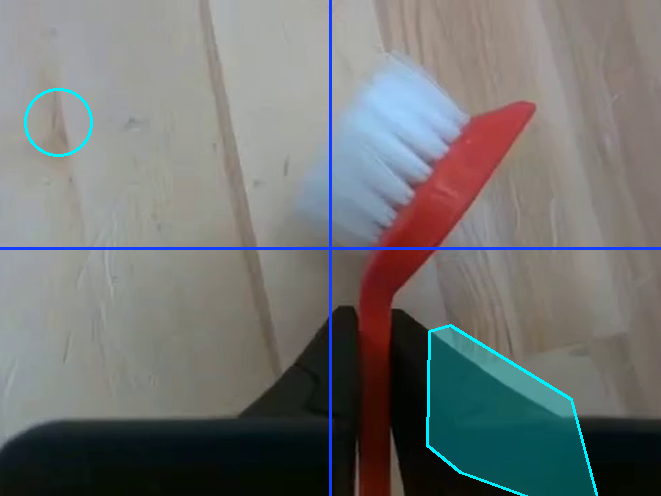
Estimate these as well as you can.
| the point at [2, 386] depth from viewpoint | 11.4cm |
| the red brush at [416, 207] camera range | 9.4cm |
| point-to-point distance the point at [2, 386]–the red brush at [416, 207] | 11.4cm |
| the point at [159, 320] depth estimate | 11.5cm |
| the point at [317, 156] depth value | 11.5cm |
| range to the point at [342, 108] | 11.8cm |
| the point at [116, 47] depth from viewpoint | 11.9cm |
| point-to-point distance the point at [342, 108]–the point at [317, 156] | 1.5cm |
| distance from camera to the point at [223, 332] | 11.4cm |
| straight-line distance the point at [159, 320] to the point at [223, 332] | 1.7cm |
